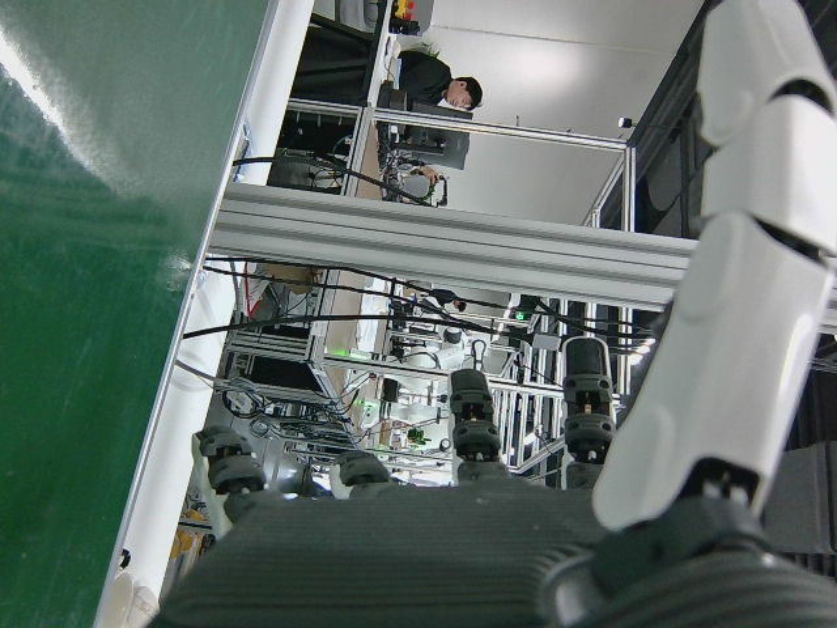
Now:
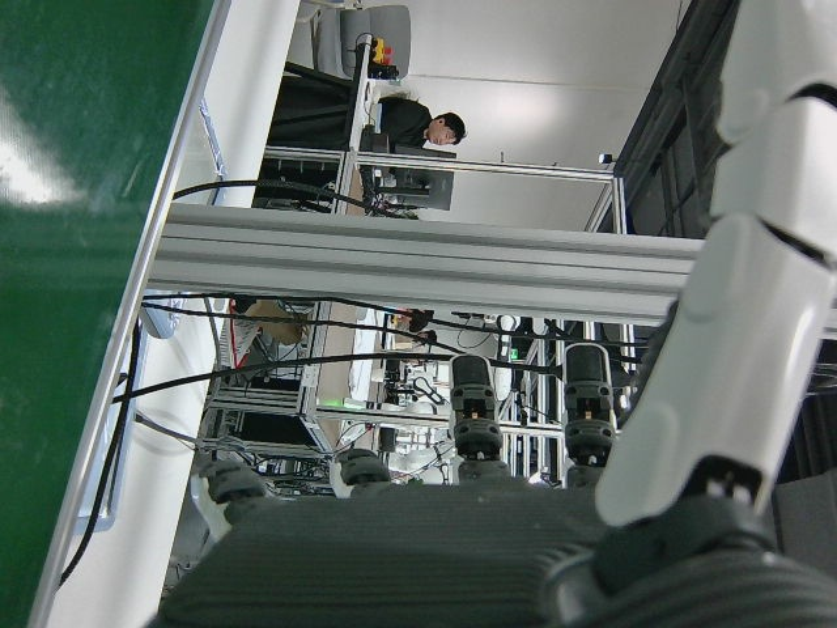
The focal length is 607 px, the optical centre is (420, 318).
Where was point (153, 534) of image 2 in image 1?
[176, 460]
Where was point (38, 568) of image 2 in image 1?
[137, 459]
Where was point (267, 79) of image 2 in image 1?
[291, 40]
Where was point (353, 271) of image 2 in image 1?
[365, 246]
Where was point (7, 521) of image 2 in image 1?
[123, 424]
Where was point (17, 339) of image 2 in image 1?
[134, 302]
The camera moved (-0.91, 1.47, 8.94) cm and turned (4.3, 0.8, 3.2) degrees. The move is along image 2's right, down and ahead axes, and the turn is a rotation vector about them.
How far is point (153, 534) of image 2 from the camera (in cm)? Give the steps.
Same point in image 1: (176, 460)
Lens distortion: small
Corrected for the turn = (176, 460) rotated by (-4.3, -0.8, -3.2) degrees = (171, 524)
Disparity in x = 171 − 153 = 18 px
Pixels from centre = 171 − 420 = -249 px
Depth = (focal length × move right − pixels from centre × move ahead) / disparity = (607 × (-0.91) − (-249) × 8.94) / 18 = (-552.37 − (-2226.06)) / 18 = 1673.69 / 18 = 93.0 cm
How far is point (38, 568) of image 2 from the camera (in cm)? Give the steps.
Same point in image 1: (137, 459)
Lens distortion: small
Corrected for the turn = (137, 459) rotated by (-4.3, -0.8, -3.2) degrees = (130, 525)
Disparity in x = 130 − 38 = 92 px
Pixels from centre = 130 − 420 = -290 px
Depth = (focal length × move right − pixels from centre × move ahead) / disparity = (607 × (-0.91) − (-290) × 8.94) / 92 = (-552.37 − (-2592.6)) / 92 = 2040.23 / 92 = 22.2 cm
